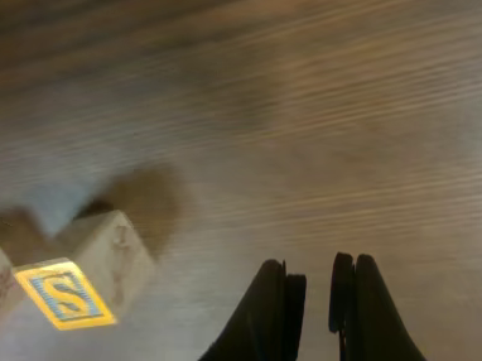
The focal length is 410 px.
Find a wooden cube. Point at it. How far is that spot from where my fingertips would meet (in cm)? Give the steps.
Where the fingertips would meet: at (290, 282), depth: about 9.5 cm
Wooden cube: at (83, 285), depth: about 14.2 cm
Forward = object depth - fingertip depth = 14.2 - 9.5 = 4.7 cm
Right of the fingertips: about -7.3 cm
Down from the fingertips: about 1.9 cm
Distance = sqrt(forward^2 + right^2 + down^2) = sqrt(4.7^2 + (-7.3)^2 + 1.9^2) = 8.9 cm
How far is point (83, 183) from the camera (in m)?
0.164
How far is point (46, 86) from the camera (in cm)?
14.7
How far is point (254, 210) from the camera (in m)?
0.153
